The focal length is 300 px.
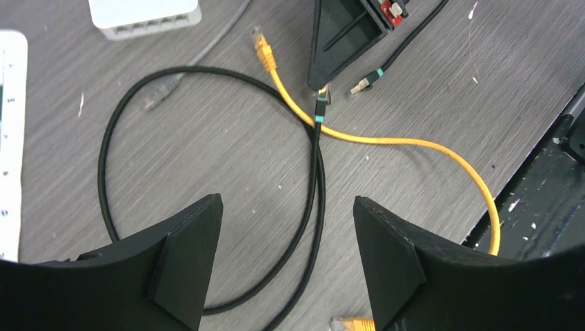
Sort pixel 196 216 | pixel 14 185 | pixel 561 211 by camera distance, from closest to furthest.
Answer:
pixel 196 216
pixel 14 185
pixel 561 211

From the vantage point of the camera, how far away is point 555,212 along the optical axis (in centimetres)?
30.9

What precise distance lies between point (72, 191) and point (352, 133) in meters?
0.28

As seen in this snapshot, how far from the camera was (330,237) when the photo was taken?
290mm

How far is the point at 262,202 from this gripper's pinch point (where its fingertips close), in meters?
0.14

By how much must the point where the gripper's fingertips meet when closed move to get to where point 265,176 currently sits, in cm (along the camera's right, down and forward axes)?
(-2.4, -0.8, 14.6)

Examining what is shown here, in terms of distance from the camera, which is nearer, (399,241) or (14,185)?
(399,241)

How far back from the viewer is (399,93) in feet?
1.06

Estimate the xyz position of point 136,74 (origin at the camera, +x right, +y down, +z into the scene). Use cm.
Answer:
(-16.0, -9.4, 30.5)

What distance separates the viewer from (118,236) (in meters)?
0.27

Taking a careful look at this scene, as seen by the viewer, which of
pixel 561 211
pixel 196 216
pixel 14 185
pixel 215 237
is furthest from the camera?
pixel 561 211

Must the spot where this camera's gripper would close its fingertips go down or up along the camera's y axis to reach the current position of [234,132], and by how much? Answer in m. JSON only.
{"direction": "up", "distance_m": 0.052}

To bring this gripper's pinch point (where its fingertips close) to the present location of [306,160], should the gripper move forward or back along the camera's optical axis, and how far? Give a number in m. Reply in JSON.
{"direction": "forward", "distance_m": 0.153}

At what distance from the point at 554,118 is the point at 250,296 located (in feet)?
1.25

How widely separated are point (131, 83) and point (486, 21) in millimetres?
409

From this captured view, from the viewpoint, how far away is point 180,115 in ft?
0.99

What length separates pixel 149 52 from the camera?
0.31 metres

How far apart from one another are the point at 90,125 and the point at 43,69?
7.8 centimetres

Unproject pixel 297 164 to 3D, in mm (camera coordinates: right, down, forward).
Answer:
(5, -2, 301)

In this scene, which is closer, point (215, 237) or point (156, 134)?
point (215, 237)

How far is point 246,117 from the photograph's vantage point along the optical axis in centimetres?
30.5

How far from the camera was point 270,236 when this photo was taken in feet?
0.94

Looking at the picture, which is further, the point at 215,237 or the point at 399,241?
the point at 215,237

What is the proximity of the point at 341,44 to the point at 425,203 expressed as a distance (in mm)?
178

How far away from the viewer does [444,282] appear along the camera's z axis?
0.06 m

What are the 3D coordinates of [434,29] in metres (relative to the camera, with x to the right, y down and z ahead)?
(0.165, -0.158, 0.343)

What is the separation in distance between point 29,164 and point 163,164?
125 millimetres
